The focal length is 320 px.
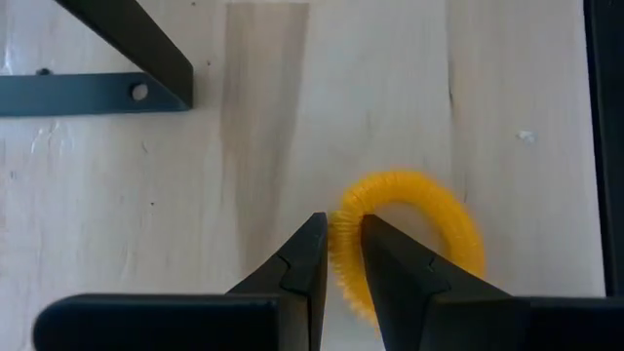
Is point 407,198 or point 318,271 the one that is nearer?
point 318,271

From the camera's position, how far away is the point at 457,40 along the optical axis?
0.341ft

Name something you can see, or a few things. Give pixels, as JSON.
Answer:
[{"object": "yellow coiled band", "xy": [453, 215]}]

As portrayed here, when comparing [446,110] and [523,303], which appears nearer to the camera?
[523,303]

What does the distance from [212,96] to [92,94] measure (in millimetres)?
39

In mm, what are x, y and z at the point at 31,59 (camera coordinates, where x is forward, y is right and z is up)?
(105, -95, 40)

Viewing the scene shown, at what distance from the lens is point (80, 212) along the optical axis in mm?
101

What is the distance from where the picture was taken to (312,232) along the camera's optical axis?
0.090 m

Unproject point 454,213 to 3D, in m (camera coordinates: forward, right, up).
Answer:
(0.097, 0.043, -0.011)

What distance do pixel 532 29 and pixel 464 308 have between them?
0.104 meters

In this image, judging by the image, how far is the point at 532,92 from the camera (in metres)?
0.103

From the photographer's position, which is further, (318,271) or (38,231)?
(38,231)

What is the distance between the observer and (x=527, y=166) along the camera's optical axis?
10.1 cm

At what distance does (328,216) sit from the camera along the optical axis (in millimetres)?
100

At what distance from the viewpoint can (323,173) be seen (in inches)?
3.98

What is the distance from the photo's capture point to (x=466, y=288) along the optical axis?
0.059m

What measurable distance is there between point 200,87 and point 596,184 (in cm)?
13.2

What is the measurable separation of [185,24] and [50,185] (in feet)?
0.226
